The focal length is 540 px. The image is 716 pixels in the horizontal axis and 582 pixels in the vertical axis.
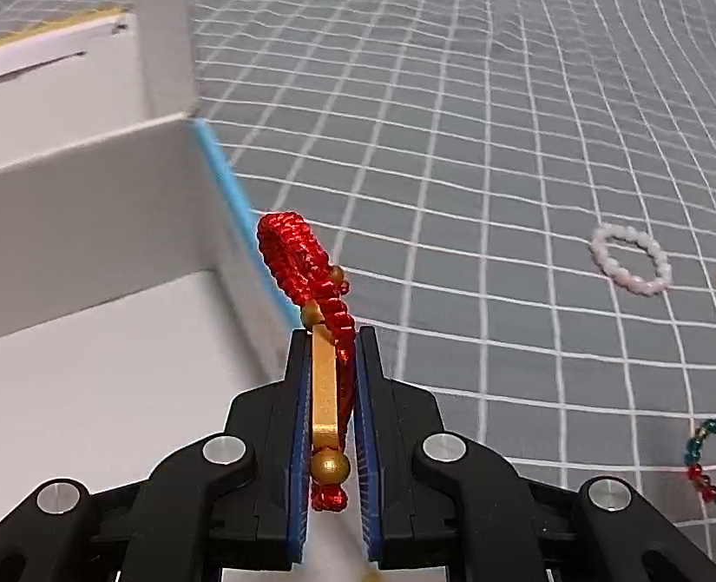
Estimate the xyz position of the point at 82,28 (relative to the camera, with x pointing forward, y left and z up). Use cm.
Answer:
(38.2, 24.4, 22.5)

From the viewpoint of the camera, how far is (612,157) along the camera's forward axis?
0.473 meters

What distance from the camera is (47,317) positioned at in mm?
290

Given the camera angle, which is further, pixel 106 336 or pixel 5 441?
pixel 106 336

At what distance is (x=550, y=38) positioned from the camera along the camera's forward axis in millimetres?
639

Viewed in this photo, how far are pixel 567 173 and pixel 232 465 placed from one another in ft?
1.464

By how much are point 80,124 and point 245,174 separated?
163 millimetres

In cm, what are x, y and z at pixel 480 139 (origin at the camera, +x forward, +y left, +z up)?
(46.5, -11.3, 13.6)

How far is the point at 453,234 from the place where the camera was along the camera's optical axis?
1.247ft

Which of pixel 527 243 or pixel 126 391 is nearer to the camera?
pixel 126 391

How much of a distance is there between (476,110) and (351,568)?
426mm

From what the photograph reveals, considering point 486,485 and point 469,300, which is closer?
point 486,485

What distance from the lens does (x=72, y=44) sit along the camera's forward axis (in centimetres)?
38.1

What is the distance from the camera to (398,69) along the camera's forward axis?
53.9cm

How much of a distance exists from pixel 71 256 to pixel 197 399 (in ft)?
0.346

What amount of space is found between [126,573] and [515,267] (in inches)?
13.56

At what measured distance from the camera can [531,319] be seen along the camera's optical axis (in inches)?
13.22

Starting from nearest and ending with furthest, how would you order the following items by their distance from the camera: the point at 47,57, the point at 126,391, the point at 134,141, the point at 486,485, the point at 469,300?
the point at 486,485 → the point at 134,141 → the point at 126,391 → the point at 469,300 → the point at 47,57

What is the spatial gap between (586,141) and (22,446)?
1.758 ft

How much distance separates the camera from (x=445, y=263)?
36.1 cm

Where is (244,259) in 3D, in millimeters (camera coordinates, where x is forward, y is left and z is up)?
(224, 48, 13)

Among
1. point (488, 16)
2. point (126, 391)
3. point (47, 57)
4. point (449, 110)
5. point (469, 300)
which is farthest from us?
point (488, 16)

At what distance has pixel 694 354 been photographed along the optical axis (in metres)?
0.324
